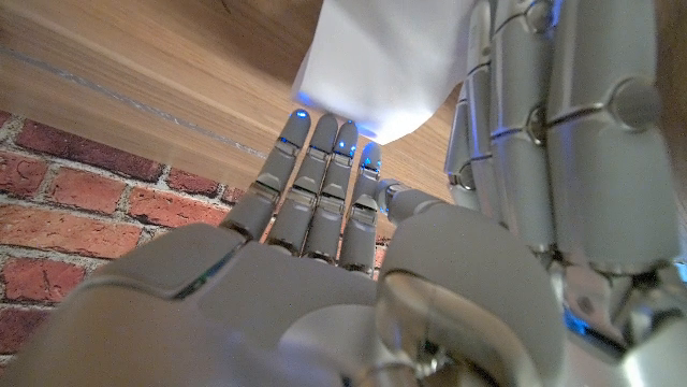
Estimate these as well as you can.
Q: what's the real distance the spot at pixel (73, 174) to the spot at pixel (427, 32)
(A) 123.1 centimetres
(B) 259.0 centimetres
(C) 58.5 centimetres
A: C
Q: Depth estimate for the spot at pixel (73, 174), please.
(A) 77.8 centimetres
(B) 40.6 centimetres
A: B
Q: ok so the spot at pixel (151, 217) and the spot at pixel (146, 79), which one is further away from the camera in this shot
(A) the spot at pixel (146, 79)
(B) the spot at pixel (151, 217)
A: B
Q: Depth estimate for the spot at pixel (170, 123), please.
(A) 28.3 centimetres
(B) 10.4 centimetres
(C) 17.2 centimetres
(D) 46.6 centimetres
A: A
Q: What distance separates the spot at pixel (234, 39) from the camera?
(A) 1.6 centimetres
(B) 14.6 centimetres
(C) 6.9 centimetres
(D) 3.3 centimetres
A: B
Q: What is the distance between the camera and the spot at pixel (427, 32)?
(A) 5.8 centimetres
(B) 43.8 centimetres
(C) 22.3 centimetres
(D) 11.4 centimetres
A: D
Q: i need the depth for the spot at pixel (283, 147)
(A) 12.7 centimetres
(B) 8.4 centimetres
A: A
